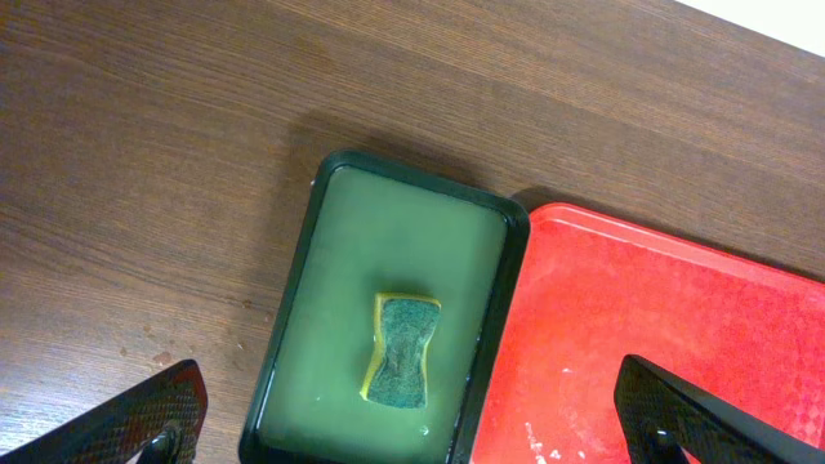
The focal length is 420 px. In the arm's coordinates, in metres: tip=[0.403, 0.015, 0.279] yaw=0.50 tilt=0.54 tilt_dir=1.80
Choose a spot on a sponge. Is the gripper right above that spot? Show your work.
Sponge: at (407, 313)
Where the gripper would land: (362, 288)
Error right in the picture ≈ 0.038 m
Error up in the picture ≈ -0.020 m
Picture right, in the arm's axes = (cos(yaw), sin(yaw)) = (cos(0.50), sin(0.50)) = (0.878, 0.479)
Picture up, in the arm's axes = (-sin(yaw), cos(yaw)) = (-0.479, 0.878)
Move = error right · picture right + error up · picture up = 0.038 · (0.878, 0.479) + (-0.020) · (-0.479, 0.878) = (0.043, 0.001) m
Target = tip + move = (0.403, 0.015) + (0.043, 0.001) = (0.446, 0.016) m
Distance to move = √(0.043² + 0.001²) = 0.043 m
Lined up (within 0.02 m)? 0.043 ≥ 0.02, so no
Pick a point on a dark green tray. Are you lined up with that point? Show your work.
Dark green tray: at (503, 285)
Where the gripper would land: (362, 288)
Error right in the picture ≈ 0.127 m
Error up in the picture ≈ 0.003 m
Picture right, in the arm's axes = (cos(yaw), sin(yaw)) = (cos(0.50), sin(0.50)) = (0.878, 0.479)
Picture up, in the arm's axes = (-sin(yaw), cos(yaw)) = (-0.479, 0.878)
Move = error right · picture right + error up · picture up = 0.127 · (0.878, 0.479) + 0.003 · (-0.479, 0.878) = (0.110, 0.063) m
Target = tip + move = (0.403, 0.015) + (0.110, 0.063) = (0.513, 0.078) m
Distance to move = √(0.110² + 0.063²) = 0.127 m
Lined up (within 0.02 m)? 0.127 ≥ 0.02, so no
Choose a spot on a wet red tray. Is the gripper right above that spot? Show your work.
Wet red tray: at (625, 290)
Where the gripper would land: (362, 288)
Error right in the picture ≈ 0.266 m
Error up in the picture ≈ -0.003 m
Picture right, in the arm's axes = (cos(yaw), sin(yaw)) = (cos(0.50), sin(0.50)) = (0.878, 0.479)
Picture up, in the arm's axes = (-sin(yaw), cos(yaw)) = (-0.479, 0.878)
Move = error right · picture right + error up · picture up = 0.266 · (0.878, 0.479) + (-0.003) · (-0.479, 0.878) = (0.235, 0.125) m
Target = tip + move = (0.403, 0.015) + (0.235, 0.125) = (0.638, 0.140) m
Distance to move = √(0.235² + 0.125²) = 0.266 m
Lined up (within 0.02 m)? 0.266 ≥ 0.02, so no
